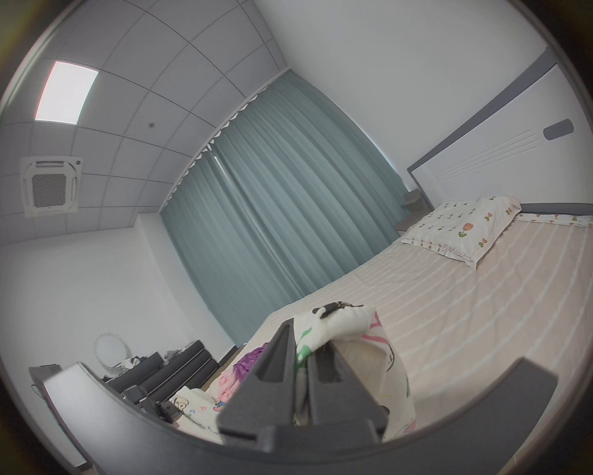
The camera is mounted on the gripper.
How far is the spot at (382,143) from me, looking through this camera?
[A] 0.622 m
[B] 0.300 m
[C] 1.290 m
C
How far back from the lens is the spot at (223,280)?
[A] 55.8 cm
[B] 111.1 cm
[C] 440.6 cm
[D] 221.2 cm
D
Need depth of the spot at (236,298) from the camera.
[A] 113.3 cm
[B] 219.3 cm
B
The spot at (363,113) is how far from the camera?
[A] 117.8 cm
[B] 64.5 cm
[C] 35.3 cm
A
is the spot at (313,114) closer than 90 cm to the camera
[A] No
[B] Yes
A
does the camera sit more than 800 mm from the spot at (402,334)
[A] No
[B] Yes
A
